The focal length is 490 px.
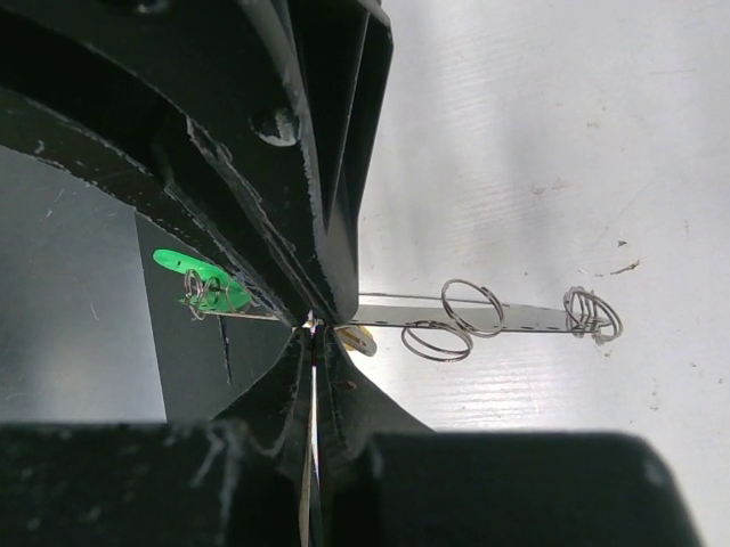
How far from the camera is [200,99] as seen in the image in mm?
67

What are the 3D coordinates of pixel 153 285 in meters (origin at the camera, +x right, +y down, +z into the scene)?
(-0.181, 0.010, 0.404)

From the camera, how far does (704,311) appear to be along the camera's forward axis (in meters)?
0.319

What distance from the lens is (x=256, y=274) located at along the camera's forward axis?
0.113 meters

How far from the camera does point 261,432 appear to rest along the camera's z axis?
7.2cm

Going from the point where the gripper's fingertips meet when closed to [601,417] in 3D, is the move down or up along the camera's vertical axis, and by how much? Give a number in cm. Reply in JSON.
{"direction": "down", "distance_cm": 7.5}

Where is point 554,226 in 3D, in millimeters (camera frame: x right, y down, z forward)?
(123, -31, 335)

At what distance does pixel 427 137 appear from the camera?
0.350 metres

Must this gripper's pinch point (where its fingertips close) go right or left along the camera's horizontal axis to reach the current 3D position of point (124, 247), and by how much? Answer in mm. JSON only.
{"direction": "left", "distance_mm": 193}

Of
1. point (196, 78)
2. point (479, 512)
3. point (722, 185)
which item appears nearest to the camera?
point (479, 512)

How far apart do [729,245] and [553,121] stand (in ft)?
0.418

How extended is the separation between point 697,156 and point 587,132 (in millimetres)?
63

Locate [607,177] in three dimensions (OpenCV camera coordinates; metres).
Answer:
(0.153, -0.061, 0.328)

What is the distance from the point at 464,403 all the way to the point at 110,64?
0.329 metres

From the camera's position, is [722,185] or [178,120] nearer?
[178,120]

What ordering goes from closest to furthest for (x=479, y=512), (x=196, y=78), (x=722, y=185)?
1. (x=479, y=512)
2. (x=196, y=78)
3. (x=722, y=185)

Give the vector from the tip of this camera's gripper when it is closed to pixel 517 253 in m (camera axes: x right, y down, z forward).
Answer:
(0.116, -0.032, 0.193)

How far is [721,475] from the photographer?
0.319m

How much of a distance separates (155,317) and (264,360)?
10.5 cm

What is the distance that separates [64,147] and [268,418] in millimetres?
56

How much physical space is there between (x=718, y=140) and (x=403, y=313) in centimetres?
21.8

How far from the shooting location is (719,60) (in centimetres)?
31.3

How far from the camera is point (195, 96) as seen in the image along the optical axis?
66mm

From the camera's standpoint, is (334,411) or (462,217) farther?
(462,217)

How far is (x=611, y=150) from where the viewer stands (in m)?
0.327

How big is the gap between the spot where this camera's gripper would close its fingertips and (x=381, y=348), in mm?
219
